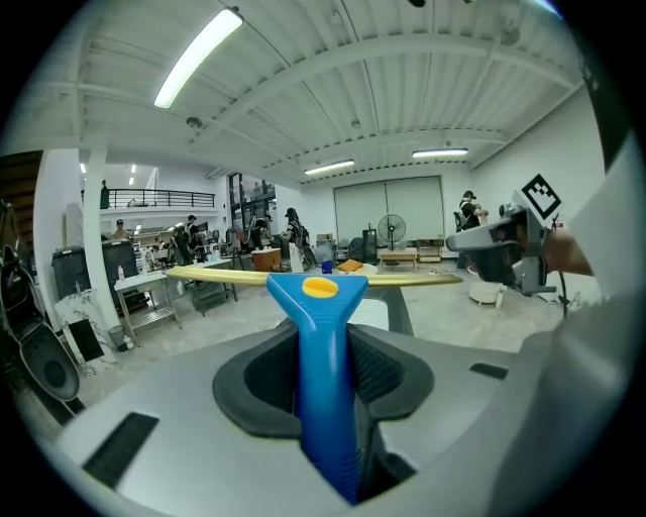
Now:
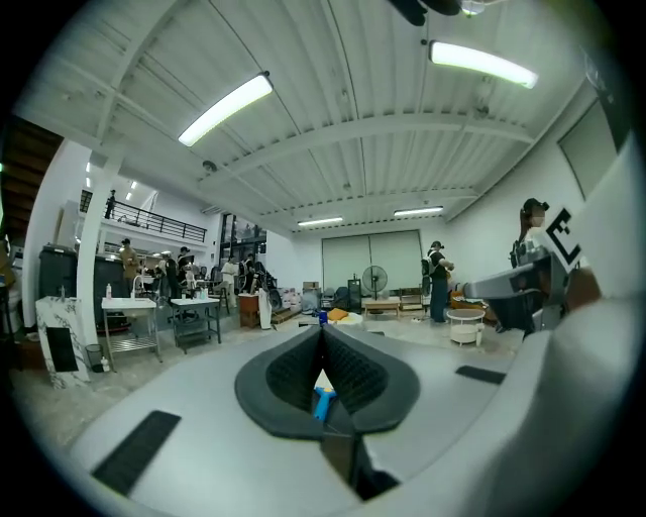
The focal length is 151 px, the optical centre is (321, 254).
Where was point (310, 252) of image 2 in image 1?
[322, 204]
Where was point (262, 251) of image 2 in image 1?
[273, 208]
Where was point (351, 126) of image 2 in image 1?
[351, 49]
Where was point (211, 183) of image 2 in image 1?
[203, 142]
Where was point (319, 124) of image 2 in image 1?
[311, 52]
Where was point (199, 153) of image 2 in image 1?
[181, 113]
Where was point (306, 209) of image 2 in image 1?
[312, 155]
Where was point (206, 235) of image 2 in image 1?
[215, 200]
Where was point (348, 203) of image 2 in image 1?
[359, 144]
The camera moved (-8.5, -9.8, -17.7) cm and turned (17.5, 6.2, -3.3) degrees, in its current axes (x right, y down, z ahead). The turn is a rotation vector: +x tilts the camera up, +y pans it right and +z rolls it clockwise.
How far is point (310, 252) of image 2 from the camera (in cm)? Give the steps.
Match in image 1: (322, 204)
Lens distortion: small
Without the rotation = (322, 204) rotated by (-17.5, -6.2, 3.3) degrees = (307, 251)
Parallax in x = 307 − 310 = -3 px, too small to triangulate
Estimated depth ≈ 549.8 cm
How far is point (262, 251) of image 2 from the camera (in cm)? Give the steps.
Match in image 1: (273, 208)
Lens distortion: small
Without the rotation = (273, 208) rotated by (-17.5, -6.2, 3.3) degrees = (258, 252)
Parallax in x = 258 − 262 = -4 px, too small to triangulate
Estimated depth ≈ 551.3 cm
